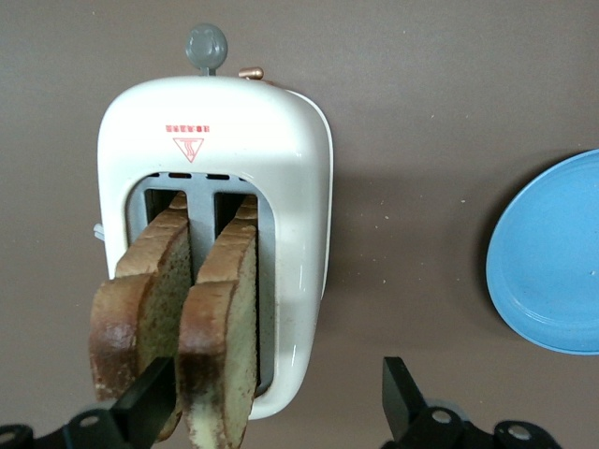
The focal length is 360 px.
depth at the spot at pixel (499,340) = 38.1 centimeters.
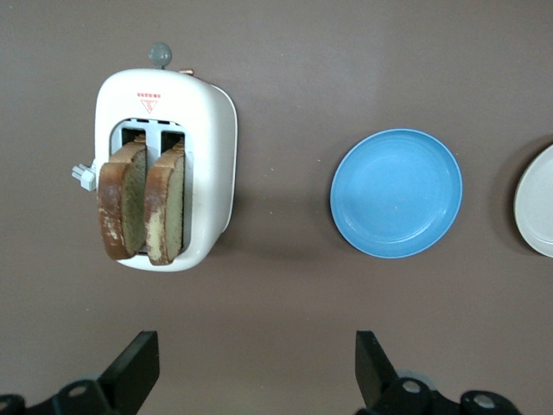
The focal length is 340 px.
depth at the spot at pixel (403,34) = 47.2 centimeters.
